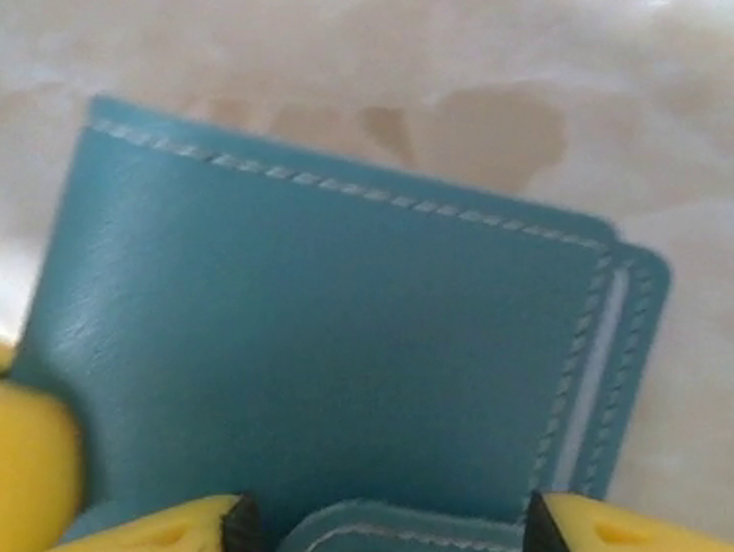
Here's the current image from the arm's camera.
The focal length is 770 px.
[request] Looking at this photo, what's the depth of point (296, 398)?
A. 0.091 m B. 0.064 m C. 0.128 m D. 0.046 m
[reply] A.
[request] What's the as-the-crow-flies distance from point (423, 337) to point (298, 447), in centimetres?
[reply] 2.0 cm
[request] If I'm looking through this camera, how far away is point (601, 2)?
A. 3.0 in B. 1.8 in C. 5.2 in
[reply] C.
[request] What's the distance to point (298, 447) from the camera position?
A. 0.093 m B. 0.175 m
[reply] A.
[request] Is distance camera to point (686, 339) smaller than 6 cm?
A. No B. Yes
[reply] A.
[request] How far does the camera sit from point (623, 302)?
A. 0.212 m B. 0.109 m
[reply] B.
